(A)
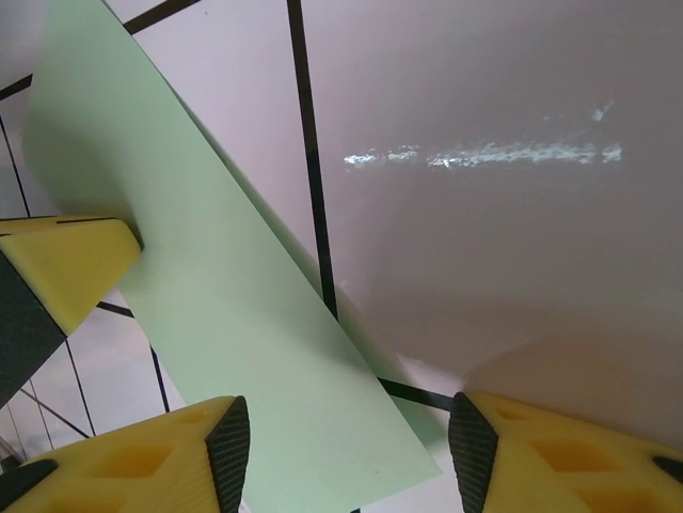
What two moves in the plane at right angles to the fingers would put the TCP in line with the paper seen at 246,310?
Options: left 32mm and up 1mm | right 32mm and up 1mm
left 32mm and up 1mm
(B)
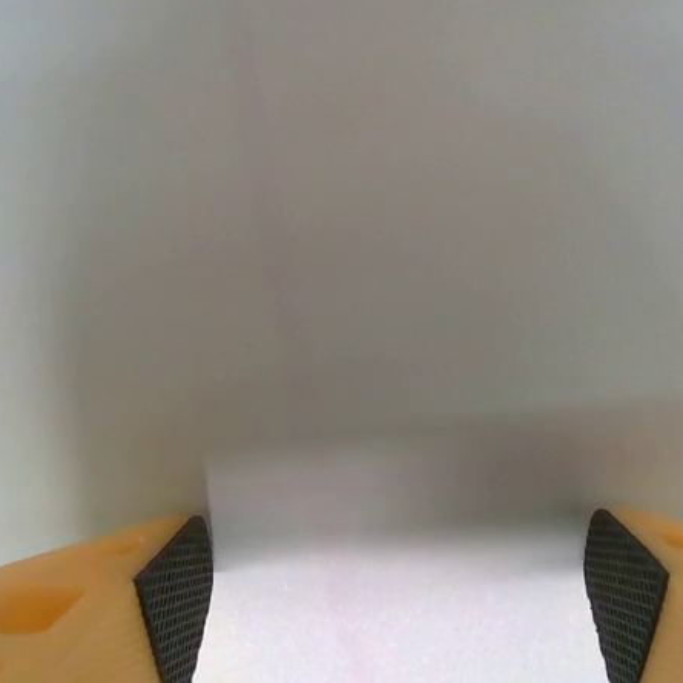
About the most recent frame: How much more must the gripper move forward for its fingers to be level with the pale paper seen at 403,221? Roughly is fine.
13mm
